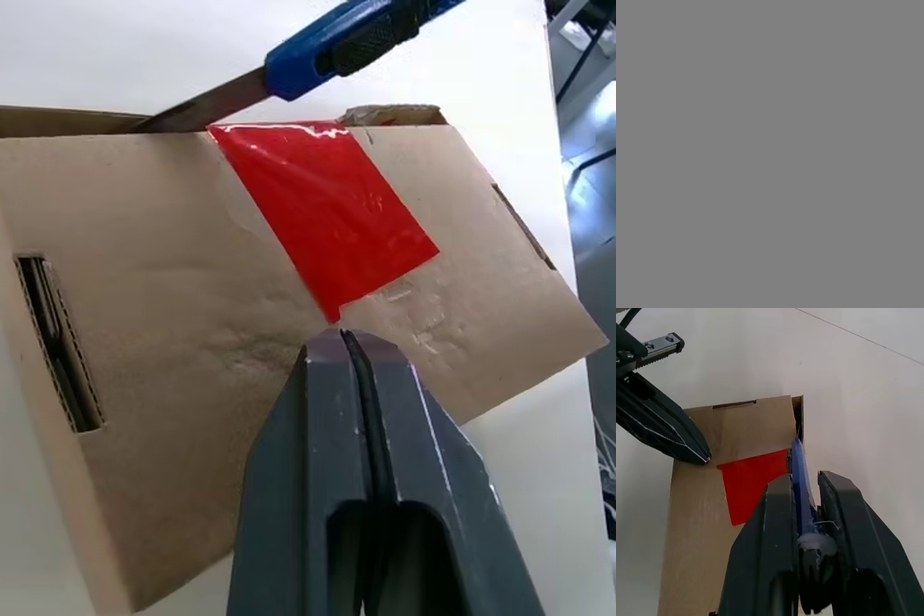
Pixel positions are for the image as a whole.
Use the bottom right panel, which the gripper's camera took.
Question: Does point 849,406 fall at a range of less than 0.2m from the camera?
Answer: No

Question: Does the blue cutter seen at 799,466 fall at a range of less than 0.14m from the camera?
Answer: Yes

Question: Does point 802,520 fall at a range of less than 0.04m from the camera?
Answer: No

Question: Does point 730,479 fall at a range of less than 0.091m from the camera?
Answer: No

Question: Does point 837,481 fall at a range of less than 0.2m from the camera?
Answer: Yes

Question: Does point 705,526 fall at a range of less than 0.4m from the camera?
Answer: Yes

